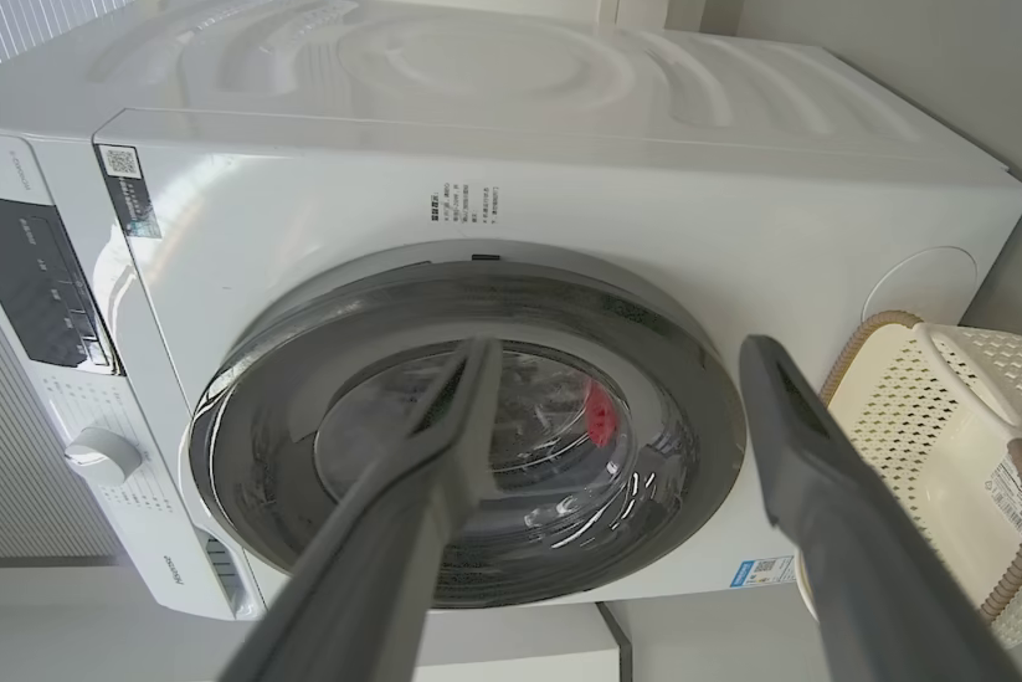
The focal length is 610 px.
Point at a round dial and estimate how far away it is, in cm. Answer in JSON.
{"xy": [102, 455], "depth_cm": 52.1}
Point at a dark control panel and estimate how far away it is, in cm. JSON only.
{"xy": [32, 280], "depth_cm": 42.5}
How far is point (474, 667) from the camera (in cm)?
185.3
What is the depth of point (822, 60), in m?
0.791
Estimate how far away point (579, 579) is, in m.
0.698
